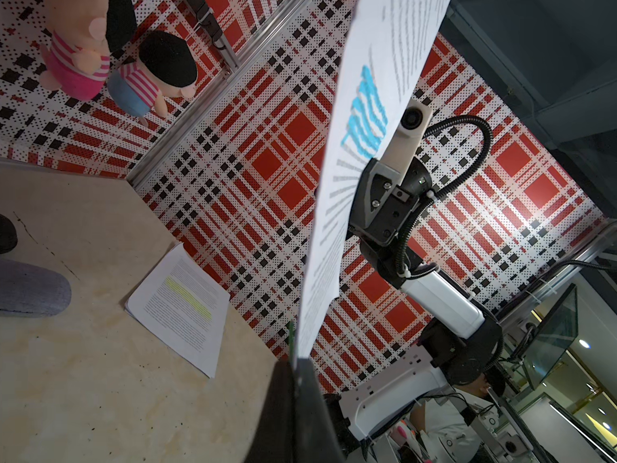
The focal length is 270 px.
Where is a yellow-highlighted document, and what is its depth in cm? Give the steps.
Pixel: (177, 302)
Edge pixels: (149, 274), (221, 336)
Apparent span = √((221 − 149)² + (336 − 274)²) = 95 px
True span ≈ 21.5 cm
Depth = focal length × true span ÷ apparent span = 270 × 21.5 ÷ 95 = 61.1 cm
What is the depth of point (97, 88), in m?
0.433
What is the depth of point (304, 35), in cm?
80.4
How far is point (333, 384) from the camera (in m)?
0.850
